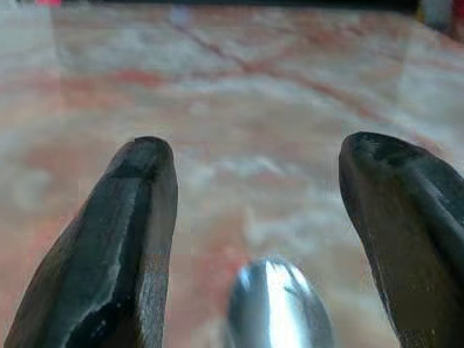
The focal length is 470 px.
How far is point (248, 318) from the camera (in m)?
0.193
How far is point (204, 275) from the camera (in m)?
0.226
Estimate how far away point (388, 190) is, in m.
0.077
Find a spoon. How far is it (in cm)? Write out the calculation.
Location: (281, 342)
Opposite edges: (227, 330), (332, 330)
Size in the image = 332 - 227 = 105 px
Real size ~ 4.3 cm
Distance = focal length * real size / size in the image = 470 * 4.3 / 105 = 19.2 cm
